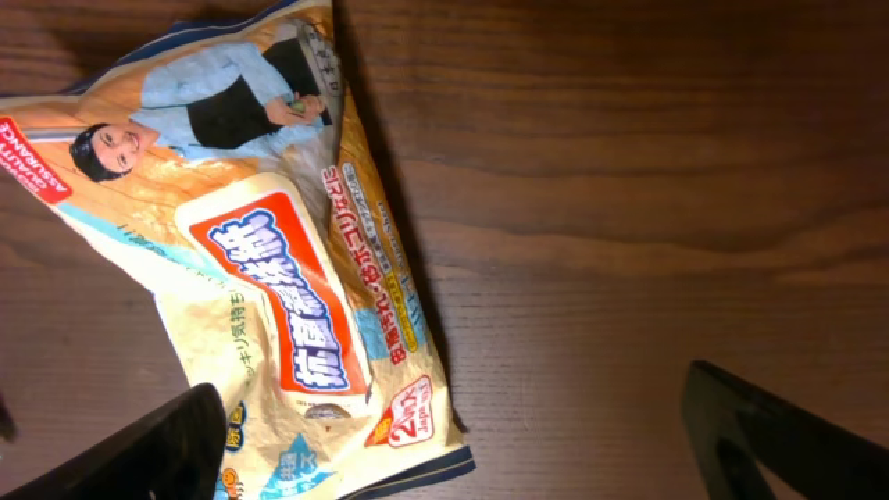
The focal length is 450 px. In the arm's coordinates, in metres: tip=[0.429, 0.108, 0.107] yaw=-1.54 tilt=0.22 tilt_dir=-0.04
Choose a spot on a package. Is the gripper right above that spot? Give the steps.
Package: at (196, 157)
Spot straight below the gripper: (437, 272)
Gap right in the image ≈ -0.077 m
Gap up in the image ≈ 0.052 m
Image right, in the arm's axes = (cos(yaw), sin(yaw)) = (cos(-1.54), sin(-1.54)) = (0.031, -1.000)
Image up, in the arm's axes = (-sin(yaw), cos(yaw)) = (1.000, 0.031)
Move = gap right × image right + gap up × image up = -0.077 × (0.031, -1.000) + 0.052 × (1.000, 0.031) = (0.050, 0.079) m
New position = tip + move = (0.429, 0.108) + (0.050, 0.079) = (0.479, 0.187) m
Distance to move = √(0.050² + 0.079²) = 0.093 m
Lined up (within 0.02 m)? 0.093 ≥ 0.02, so no
